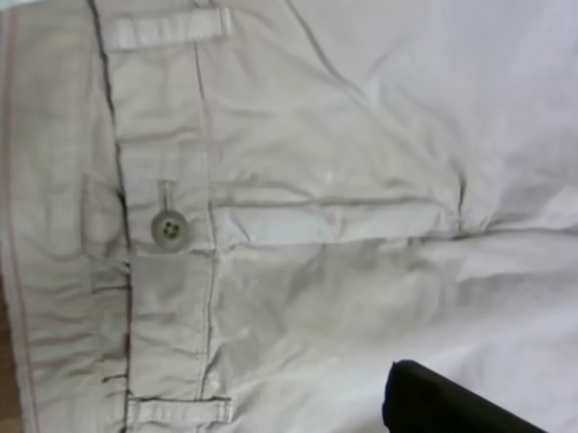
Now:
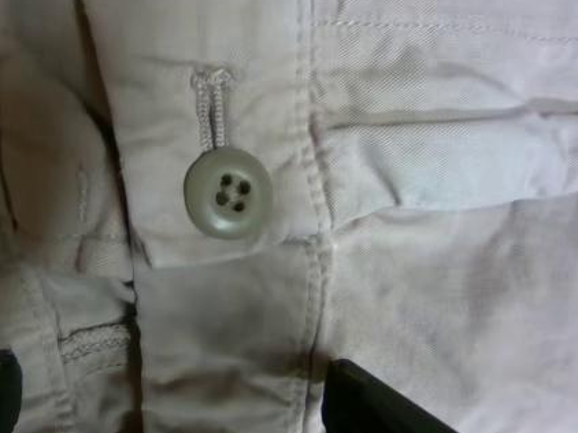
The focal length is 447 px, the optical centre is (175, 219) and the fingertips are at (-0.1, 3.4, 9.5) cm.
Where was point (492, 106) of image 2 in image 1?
[292, 200]
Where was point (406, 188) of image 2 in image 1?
[250, 233]
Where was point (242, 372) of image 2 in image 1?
[177, 314]
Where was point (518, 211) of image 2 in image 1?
[325, 249]
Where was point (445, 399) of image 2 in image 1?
[270, 334]
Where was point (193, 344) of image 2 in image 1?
[154, 296]
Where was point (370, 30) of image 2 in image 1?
[235, 167]
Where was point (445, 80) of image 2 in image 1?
[269, 188]
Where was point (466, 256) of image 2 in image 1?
[293, 268]
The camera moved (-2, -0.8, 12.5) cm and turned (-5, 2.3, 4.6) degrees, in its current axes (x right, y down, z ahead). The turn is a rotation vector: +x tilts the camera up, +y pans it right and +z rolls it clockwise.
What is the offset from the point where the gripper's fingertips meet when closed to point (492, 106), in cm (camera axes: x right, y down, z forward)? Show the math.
Match in image 1: (292, 200)
Lens distortion: small
With the camera's turn undone = (292, 200) rotated by (5, -2.3, -4.6) degrees = (270, 152)
Shift in x = 270 - 492 = -222 px
Pixels from centre = 270 - 175 = 95 px
Depth = (focal length * move right - pixels from centre * move ahead) / shift = (447 * (-2) - 95 * 12.5) / (-222) = (-894 - 1187.5) / (-222) = -2081.5 / (-222) = 9.4 cm
Right of the camera = (x - centre x) * depth / focal length = (492 - 175) * 9.4 / 447 = 6.7 cm
Down from the camera = (y - centre y) * depth / focal length = (106 - 219) * 9.4 / 447 = -2.4 cm
From the fingertips = (right, down, depth) - fingertips = (6.7, -2.4, 9.4) - (-0.1, 3.4, 9.5) = (6.8, -5.8, -0.1) cm
If I closed now, would that point be between the fingertips? no
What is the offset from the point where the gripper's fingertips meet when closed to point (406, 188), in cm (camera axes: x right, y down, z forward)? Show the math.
Match in image 1: (250, 233)
Lens distortion: small
With the camera's turn undone = (250, 233) rotated by (5, -2.3, -4.6) degrees = (231, 189)
Shift in x = 231 - 406 = -175 px
Pixels from centre = 231 - 175 = 56 px
Depth = (focal length * move right - pixels from centre * move ahead) / shift = (447 * (-2) - 56 * 12.5) / (-175) = (-894 - 700) / (-175) = -1594 / (-175) = 9.1 cm
Right of the camera = (x - centre x) * depth / focal length = (406 - 175) * 9.1 / 447 = 4.7 cm
Down from the camera = (y - centre y) * depth / focal length = (188 - 219) * 9.1 / 447 = -0.6 cm
From the fingertips = (right, down, depth) - fingertips = (4.7, -0.6, 9.1) - (-0.1, 3.4, 9.5) = (4.8, -4.0, -0.4) cm
If I closed now, would that point be between the fingertips? no
